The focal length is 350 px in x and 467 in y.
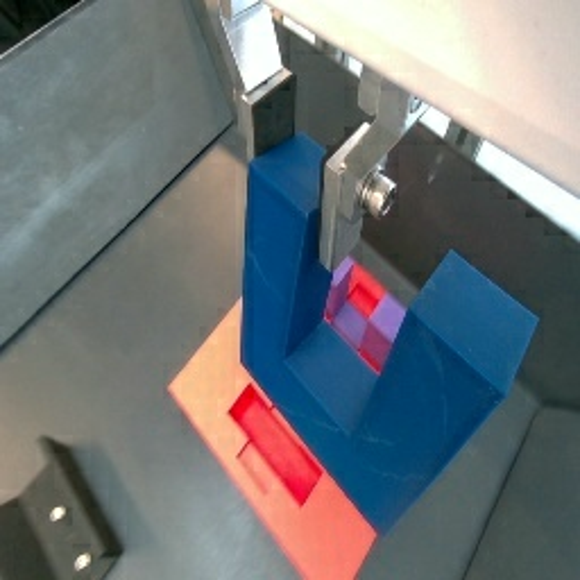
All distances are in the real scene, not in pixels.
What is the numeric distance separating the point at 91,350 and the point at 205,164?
0.877ft

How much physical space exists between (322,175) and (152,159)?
48.7cm

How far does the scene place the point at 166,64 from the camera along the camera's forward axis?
53.8cm

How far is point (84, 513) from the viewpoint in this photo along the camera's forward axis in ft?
1.13

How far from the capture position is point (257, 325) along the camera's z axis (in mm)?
164

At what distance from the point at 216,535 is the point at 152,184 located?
0.38 m

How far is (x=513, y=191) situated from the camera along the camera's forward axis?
13.19 inches

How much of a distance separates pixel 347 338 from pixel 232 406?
5.58 inches

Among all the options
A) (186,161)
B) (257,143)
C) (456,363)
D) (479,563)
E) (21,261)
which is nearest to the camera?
(456,363)

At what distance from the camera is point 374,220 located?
485 millimetres

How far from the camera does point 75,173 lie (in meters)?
0.49

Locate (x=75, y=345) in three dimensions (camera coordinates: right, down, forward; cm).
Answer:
(-27.3, 5.5, 46.1)

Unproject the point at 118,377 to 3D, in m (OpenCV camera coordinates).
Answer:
(-0.208, 0.083, 0.444)

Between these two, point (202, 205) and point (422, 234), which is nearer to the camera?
point (422, 234)

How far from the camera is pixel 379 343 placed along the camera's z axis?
0.35 meters

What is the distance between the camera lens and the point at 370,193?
0.11 m

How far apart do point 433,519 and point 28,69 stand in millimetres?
642

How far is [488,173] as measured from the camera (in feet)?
1.14

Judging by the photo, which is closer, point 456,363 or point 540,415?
point 456,363

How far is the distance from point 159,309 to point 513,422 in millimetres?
452

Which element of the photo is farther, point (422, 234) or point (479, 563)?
point (422, 234)

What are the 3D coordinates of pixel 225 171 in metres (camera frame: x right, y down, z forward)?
(-0.092, -0.141, 0.561)

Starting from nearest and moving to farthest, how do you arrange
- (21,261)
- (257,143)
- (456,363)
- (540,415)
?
(456,363) → (257,143) → (540,415) → (21,261)
